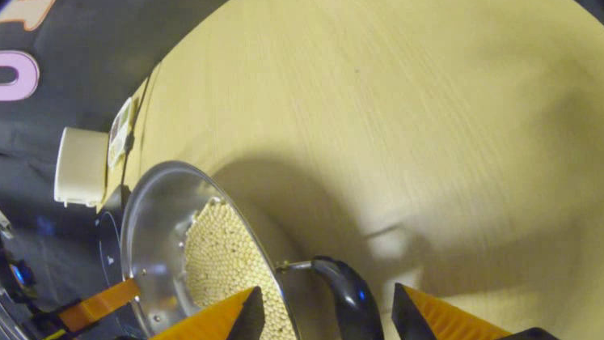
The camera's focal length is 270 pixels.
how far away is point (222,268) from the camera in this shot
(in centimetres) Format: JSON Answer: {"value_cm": 24.5}
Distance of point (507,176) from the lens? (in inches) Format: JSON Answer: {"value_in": 5.1}
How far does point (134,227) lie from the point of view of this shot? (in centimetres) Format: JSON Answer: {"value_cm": 25.4}
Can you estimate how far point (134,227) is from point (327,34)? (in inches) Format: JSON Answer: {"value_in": 12.7}
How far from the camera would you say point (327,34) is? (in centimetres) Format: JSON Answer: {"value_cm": 23.6}
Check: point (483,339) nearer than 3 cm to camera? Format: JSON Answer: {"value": false}
